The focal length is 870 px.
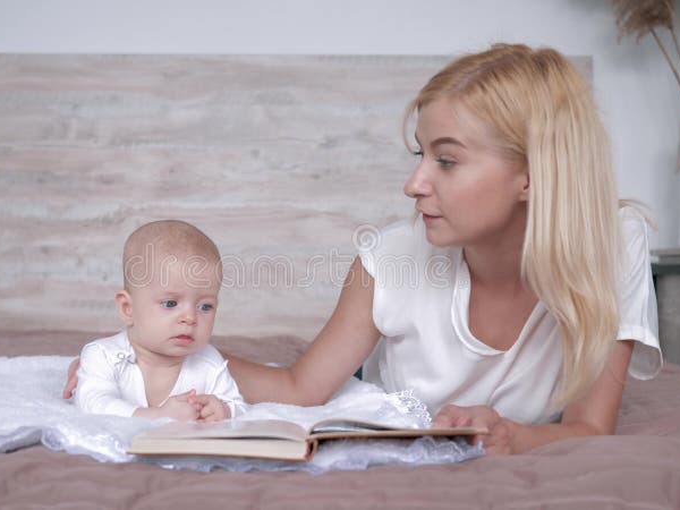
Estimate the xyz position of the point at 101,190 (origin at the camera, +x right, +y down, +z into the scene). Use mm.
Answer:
(-839, -225, 3034)

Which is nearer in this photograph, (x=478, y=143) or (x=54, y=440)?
(x=54, y=440)

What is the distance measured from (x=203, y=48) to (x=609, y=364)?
7.27 ft

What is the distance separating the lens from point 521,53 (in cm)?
138

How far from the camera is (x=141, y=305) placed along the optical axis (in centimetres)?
137

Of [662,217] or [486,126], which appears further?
[662,217]

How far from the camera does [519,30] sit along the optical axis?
320 cm

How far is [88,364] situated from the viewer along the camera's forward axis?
1.36 meters

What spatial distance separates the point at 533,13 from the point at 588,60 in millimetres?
273

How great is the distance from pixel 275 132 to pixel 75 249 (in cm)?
82

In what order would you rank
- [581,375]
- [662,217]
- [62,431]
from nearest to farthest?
[62,431]
[581,375]
[662,217]

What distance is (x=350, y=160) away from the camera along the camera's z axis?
10.1 feet

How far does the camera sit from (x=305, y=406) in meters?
1.55

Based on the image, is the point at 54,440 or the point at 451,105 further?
the point at 451,105

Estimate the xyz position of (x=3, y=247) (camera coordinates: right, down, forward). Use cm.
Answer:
(-119, -3, 305)

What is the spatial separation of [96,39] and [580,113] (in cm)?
227

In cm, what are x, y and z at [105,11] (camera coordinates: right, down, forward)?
(-85, -88, 314)

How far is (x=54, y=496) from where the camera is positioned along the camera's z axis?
34.9 inches

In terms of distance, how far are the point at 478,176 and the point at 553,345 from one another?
331 mm

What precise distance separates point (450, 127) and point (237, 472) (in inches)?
24.3

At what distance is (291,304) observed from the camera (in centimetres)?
307

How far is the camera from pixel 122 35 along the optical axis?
3.14 metres

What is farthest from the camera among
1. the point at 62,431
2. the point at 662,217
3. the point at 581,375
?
the point at 662,217
